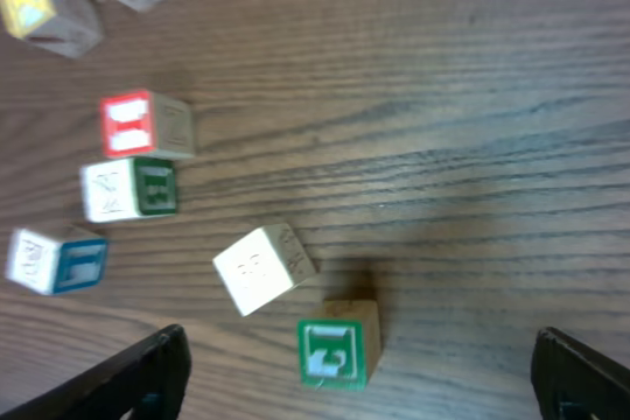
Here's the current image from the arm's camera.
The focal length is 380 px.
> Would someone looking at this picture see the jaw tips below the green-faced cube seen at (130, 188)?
Yes.
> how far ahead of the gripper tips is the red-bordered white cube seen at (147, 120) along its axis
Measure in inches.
4.2
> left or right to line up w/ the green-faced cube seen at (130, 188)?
left
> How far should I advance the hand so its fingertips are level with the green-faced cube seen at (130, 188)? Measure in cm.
9.8
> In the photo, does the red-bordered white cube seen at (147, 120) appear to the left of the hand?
Yes.
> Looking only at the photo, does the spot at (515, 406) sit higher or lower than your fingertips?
Lower.
